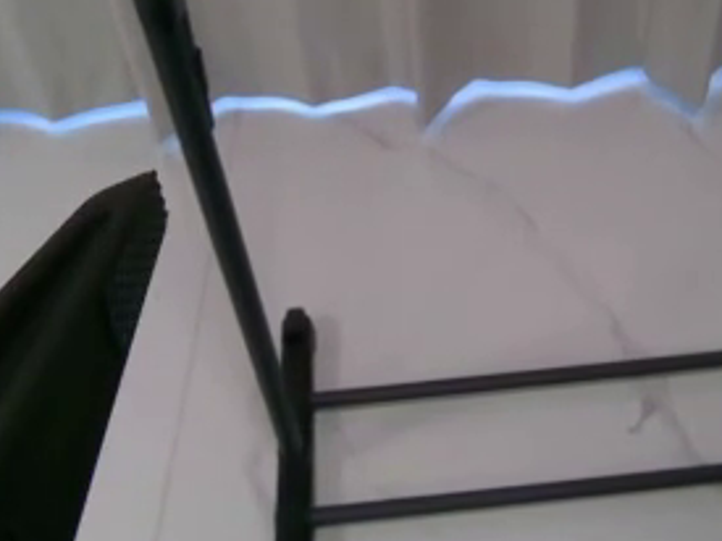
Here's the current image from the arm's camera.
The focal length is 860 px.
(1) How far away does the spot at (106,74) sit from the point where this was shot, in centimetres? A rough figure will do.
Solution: Maybe 136 cm.
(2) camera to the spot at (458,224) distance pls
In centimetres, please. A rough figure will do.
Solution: Close to 118 cm.
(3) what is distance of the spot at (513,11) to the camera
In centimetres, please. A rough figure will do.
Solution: It's about 128 cm away.
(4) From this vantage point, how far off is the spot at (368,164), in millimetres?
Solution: Maybe 1288 mm.
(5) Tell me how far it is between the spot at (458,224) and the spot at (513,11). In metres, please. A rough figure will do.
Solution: Estimated: 0.36 m.
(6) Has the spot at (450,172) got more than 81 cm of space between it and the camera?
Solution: Yes
